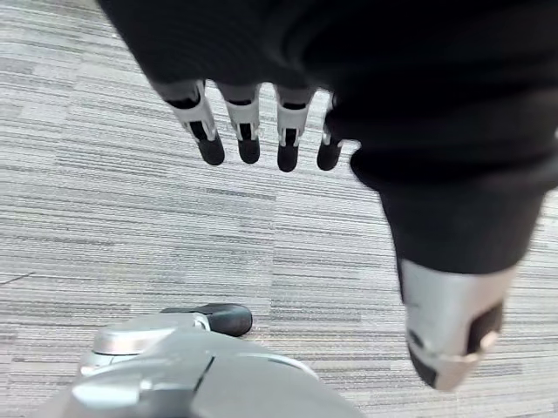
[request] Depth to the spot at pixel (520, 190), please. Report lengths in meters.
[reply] 0.086 m.
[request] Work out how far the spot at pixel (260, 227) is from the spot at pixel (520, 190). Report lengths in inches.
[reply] 22.3 in.
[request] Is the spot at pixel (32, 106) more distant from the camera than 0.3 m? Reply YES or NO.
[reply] YES.
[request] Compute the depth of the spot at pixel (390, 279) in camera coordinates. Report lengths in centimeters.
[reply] 66.6 cm.
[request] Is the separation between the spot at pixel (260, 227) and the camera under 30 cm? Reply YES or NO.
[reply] NO.
